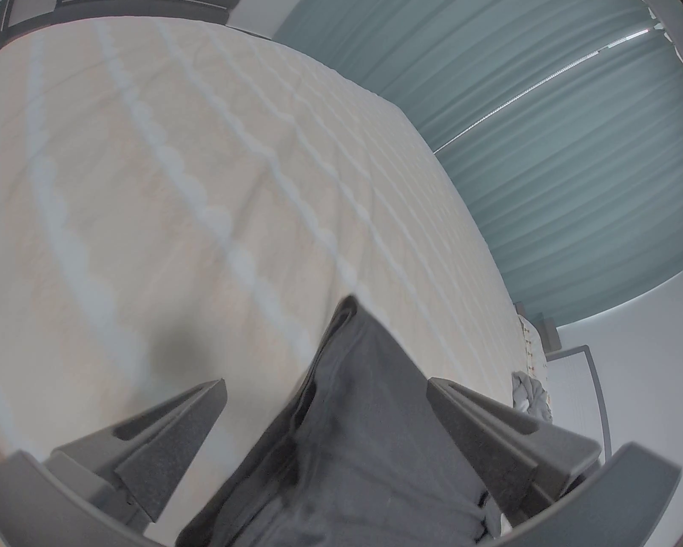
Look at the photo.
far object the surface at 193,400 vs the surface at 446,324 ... The surface at 446,324
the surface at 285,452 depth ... 9cm
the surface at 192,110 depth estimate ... 13cm
